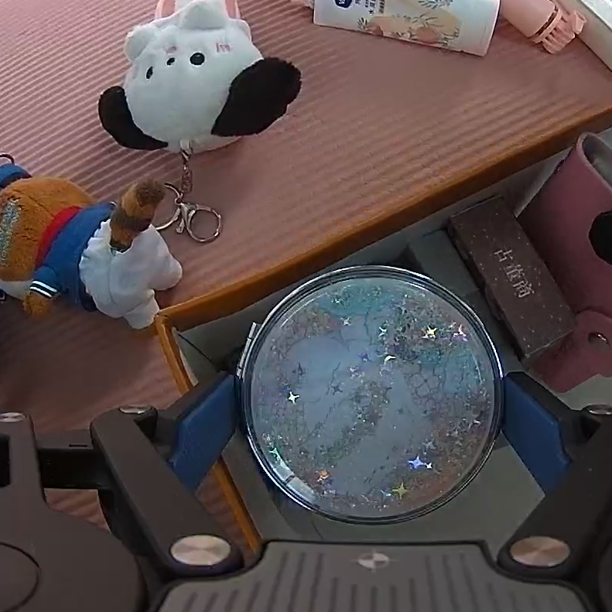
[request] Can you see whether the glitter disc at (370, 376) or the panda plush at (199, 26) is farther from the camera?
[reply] panda plush
